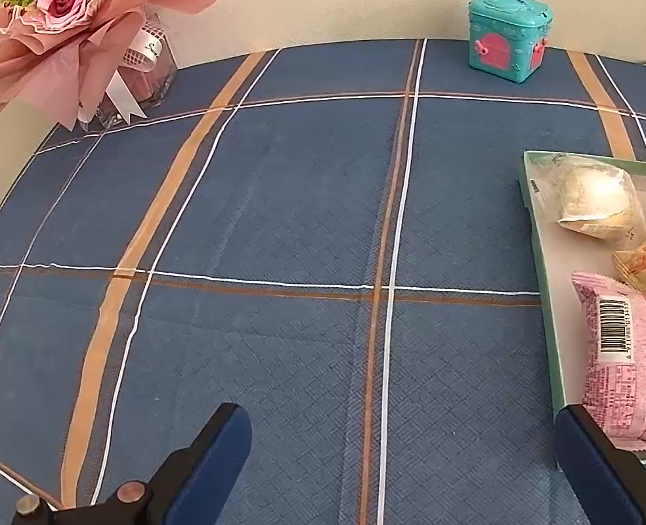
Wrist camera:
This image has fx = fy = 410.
1. what depth is the teal toy box at
Report lengths in inches. Answer 'n/a' if you can't see it.
13.4
2. Find a blue plaid cloth. Give the pixel, then the depth in inches. Answer 'n/a' if you can't see it.
(281, 254), 11.9 inches
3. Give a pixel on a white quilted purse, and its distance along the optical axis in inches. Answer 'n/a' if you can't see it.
n/a
